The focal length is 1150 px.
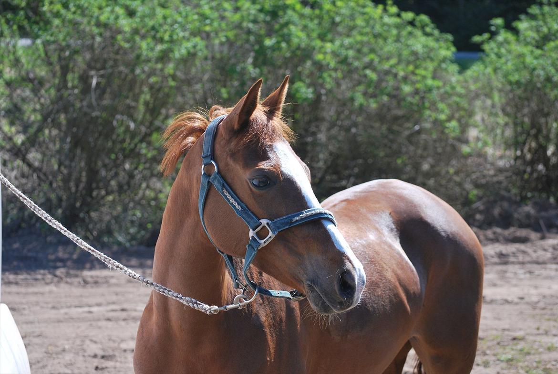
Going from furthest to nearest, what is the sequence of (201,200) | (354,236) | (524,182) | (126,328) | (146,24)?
(524,182) → (146,24) → (126,328) → (354,236) → (201,200)

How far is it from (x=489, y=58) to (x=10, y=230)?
883cm

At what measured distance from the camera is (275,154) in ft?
14.1

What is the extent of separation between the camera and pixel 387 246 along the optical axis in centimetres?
643

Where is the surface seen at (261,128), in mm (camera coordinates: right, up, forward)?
(-66, 221, 4363)

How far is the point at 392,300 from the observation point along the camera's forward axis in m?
6.02

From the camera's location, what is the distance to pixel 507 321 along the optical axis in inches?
435

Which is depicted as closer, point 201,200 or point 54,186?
point 201,200

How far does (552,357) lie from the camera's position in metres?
9.37

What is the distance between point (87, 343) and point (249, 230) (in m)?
5.82

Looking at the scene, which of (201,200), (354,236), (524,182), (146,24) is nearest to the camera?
(201,200)

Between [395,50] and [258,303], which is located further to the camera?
[395,50]

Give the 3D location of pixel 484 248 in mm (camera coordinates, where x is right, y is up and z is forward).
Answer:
(2750, -818, 15352)

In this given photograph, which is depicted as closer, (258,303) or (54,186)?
(258,303)

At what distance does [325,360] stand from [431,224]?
1.69m

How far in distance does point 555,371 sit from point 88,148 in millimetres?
8242

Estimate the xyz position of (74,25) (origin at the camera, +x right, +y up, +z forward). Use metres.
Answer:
(-2.64, 2.08, 14.76)

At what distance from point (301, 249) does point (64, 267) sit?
9.66 metres

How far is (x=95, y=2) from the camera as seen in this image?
14.6 metres

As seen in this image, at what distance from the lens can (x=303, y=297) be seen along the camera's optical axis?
4.36 meters

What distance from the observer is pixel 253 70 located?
15578 mm

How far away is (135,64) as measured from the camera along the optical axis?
15109 millimetres

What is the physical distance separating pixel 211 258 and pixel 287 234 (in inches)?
23.0
